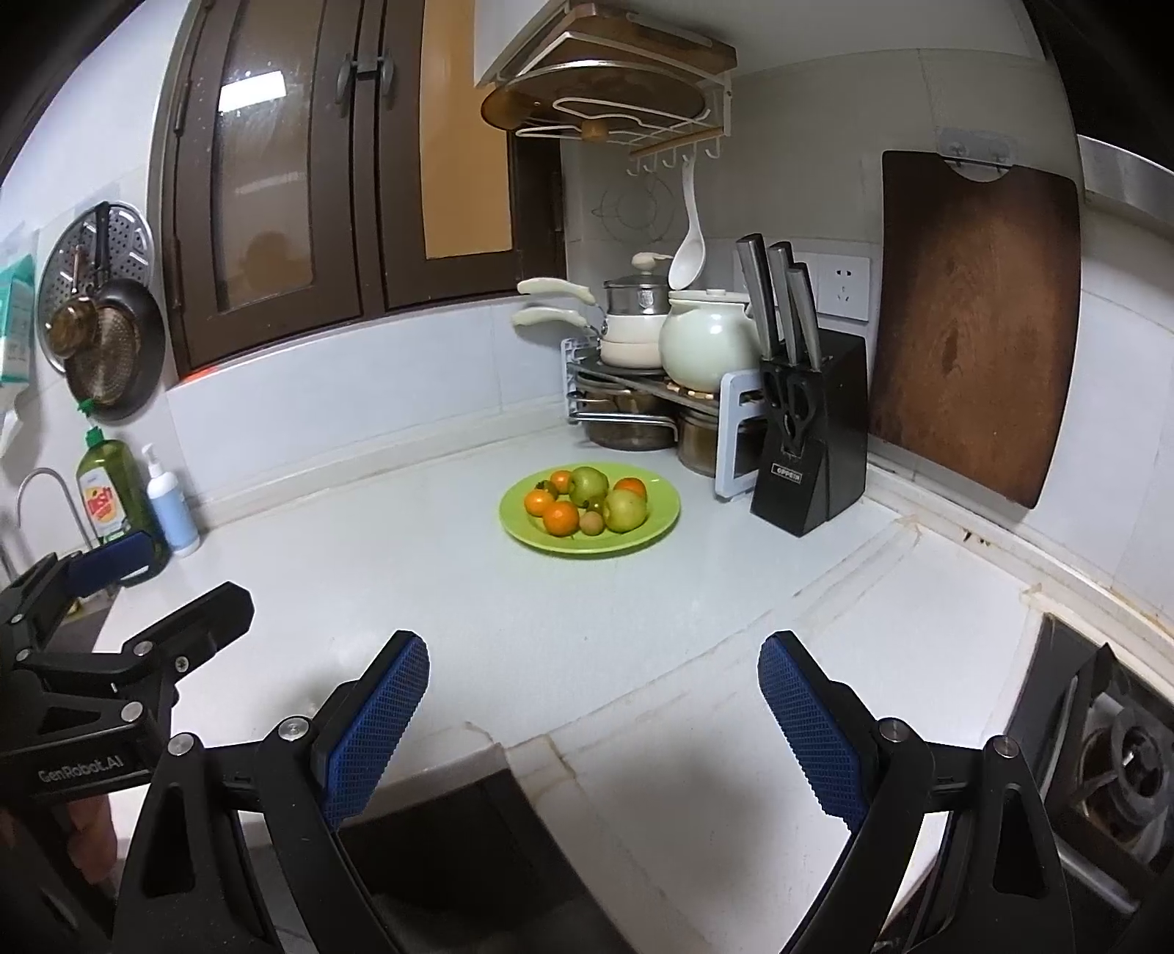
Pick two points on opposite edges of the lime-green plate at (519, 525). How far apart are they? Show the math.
Real span ≈ 22.0 cm
Edges: (499, 508), (679, 508)
Span in the image = 679 − 499 = 180 px
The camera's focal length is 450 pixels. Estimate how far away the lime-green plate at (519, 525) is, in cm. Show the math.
Depth = focal length × real span ÷ span in the image = 450 × 22.0 ÷ 180 = 55.0 cm
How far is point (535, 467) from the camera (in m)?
0.701
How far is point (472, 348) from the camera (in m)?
0.734
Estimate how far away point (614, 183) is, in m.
0.667
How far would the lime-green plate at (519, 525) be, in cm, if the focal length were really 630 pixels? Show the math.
Depth = focal length × real span ÷ span in the image = 630 × 22.0 ÷ 180 = 77.0 cm
